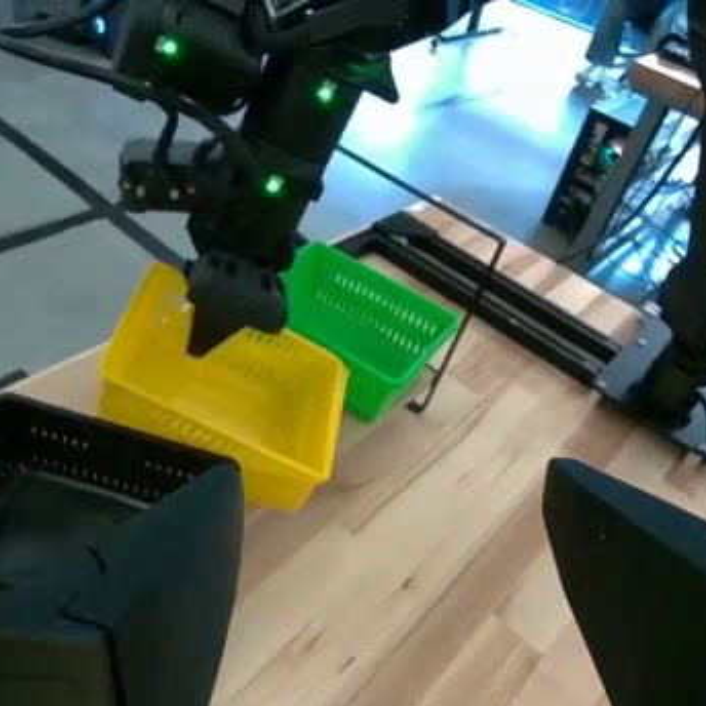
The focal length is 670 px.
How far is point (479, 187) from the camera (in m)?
2.97
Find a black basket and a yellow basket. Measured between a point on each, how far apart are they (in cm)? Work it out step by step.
Black basket: pixel (46, 475), depth ≈ 43.4 cm
Yellow basket: pixel (247, 403), depth ≈ 51.4 cm
Difference in the image plane ≈ 12.9 cm
Depth difference = 51.4 - 43.4 = 8.0 cm
Total distance = √(difference in the image plane² + depth difference²) = √(12.9² + 8.0²) = 15.2 cm
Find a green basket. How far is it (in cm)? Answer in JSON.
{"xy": [360, 315], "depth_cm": 59.7}
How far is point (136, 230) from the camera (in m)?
2.27
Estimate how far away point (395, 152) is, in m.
3.09
